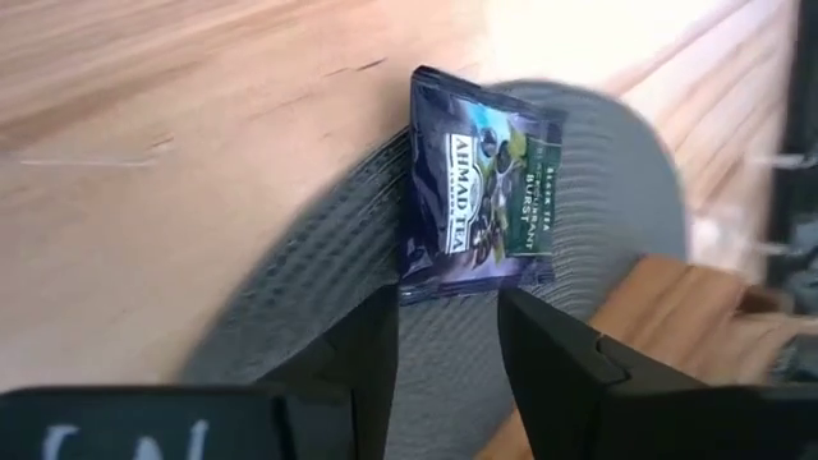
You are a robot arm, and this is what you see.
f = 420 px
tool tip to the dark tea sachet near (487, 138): 4.8 centimetres
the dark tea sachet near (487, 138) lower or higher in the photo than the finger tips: higher
